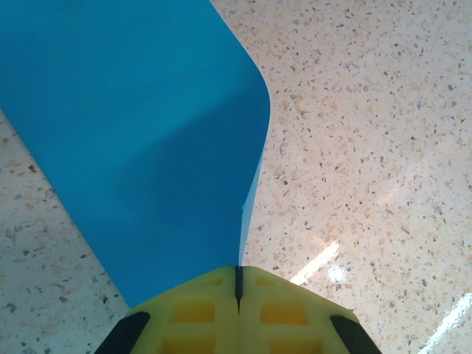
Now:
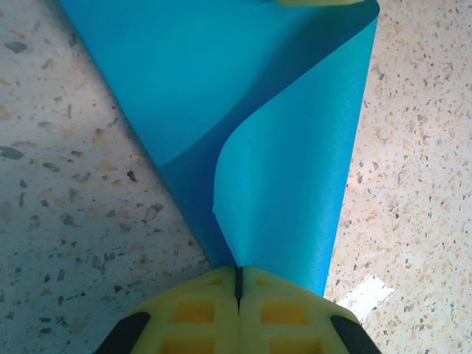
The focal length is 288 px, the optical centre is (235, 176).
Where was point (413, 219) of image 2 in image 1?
[305, 184]
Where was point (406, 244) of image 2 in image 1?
[302, 207]
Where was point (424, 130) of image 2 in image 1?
[301, 107]
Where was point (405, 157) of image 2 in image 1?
[284, 131]
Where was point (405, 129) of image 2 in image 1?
[280, 108]
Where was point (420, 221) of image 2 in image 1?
[314, 186]
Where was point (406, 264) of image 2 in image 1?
[306, 226]
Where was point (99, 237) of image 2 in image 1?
[10, 214]
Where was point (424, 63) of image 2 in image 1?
[288, 54]
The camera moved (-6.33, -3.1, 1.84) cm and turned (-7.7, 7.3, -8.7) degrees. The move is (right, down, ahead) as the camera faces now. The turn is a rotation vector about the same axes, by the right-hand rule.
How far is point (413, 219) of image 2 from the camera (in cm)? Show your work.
Match in image 1: (305, 184)
Lens distortion: small
Corrected for the turn = (305, 184) rotated by (7.7, -7.3, 8.7) degrees = (268, 153)
Shift in x = 268 - 413 = -145 px
Pixels from centre = 268 - 235 = 33 px
Depth = (focal length * move right - pixels from centre * move ahead) / shift = (288 * (-6.33) - 33 * 1.84) / (-145) = (-1823.04 - 60.72) / (-145) = -1883.76 / (-145) = 13.0 cm
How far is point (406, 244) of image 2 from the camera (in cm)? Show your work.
Match in image 1: (302, 207)
Lens distortion: small
Corrected for the turn = (302, 207) rotated by (7.7, -7.3, 8.7) degrees = (262, 175)
Shift in x = 262 - 406 = -144 px
Pixels from centre = 262 - 235 = 27 px
Depth = (focal length * move right - pixels from centre * move ahead) / shift = (288 * (-6.33) - 27 * 1.84) / (-144) = (-1823.04 - 49.68) / (-144) = -1872.72 / (-144) = 13.0 cm
